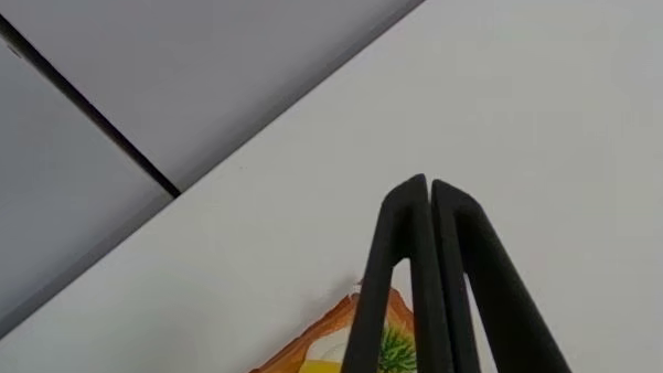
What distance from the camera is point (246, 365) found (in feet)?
0.877

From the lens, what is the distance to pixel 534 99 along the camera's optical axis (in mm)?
288

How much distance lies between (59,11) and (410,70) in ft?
0.479

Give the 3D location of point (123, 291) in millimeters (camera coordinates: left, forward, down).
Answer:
(82, 286, 42)

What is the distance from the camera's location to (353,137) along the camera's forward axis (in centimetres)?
29.5

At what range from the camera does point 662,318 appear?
0.248m

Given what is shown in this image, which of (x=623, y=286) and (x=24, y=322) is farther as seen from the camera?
(x=24, y=322)

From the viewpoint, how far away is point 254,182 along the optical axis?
29.4 cm

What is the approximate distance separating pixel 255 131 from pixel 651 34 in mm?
171

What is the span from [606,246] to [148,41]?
178 millimetres

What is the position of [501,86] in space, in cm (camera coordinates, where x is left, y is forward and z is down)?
(-7.1, 29.3, -4.1)

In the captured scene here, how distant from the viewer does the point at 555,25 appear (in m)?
0.300

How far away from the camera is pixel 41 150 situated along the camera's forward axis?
0.775 ft

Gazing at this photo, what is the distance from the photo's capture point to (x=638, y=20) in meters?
0.294

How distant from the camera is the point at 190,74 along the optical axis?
0.851 ft

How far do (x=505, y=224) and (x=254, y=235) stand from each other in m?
0.099

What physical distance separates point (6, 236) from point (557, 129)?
210 millimetres

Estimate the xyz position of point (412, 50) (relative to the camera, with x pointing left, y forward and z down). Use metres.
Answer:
(-0.035, 0.306, -0.058)

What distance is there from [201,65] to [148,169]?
5.2 cm
